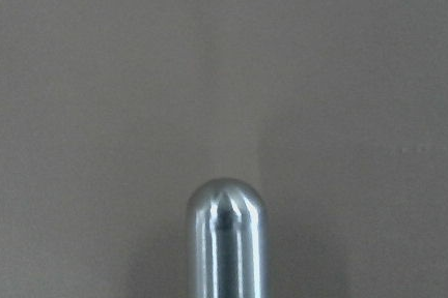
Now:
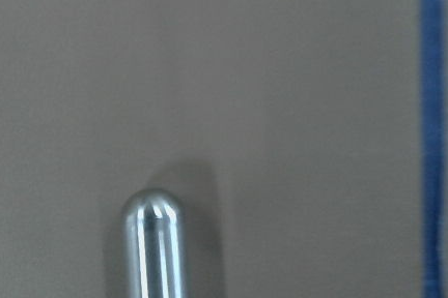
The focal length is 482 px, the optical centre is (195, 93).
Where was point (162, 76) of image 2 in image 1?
[193, 56]
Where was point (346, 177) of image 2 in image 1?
[395, 176]
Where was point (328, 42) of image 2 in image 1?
[378, 26]
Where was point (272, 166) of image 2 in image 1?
[312, 161]
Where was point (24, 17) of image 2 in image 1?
out of view
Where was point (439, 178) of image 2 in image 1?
out of view
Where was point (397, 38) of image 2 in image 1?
out of view
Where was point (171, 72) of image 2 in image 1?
[204, 53]
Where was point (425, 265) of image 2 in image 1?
out of view
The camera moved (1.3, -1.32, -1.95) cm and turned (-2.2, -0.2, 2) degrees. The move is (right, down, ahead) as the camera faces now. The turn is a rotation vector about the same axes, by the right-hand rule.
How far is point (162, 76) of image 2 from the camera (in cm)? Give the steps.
Match in image 1: (193, 56)
Lens distortion: small
Without the rotation = (193, 56) rotated by (2.2, 0.2, -2) degrees = (193, 37)
Disparity in y = 37 - 76 = -39 px
Pixels from centre = 37 - 93 = -56 px
Depth = (focal length · move down - pixels from centre · move ahead) / disparity = (482 · (-1.32) - (-56) · (-1.95)) / (-39) = (-636.24 - 109.2) / (-39) = -745.44 / (-39) = 19.1 cm
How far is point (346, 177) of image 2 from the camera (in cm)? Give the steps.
Match in image 1: (395, 176)
Lens distortion: small
Without the rotation = (395, 176) rotated by (2.2, 0.2, -2) degrees = (398, 150)
Disparity in x = 398 - 346 = 52 px
Pixels from centre = 398 - 195 = 203 px
Depth = (focal length · move right - pixels from centre · move ahead) / disparity = (482 · 1.3 - 203 · (-1.95)) / 52 = (626.6 - (-395.85)) / 52 = 1022.45 / 52 = 19.7 cm
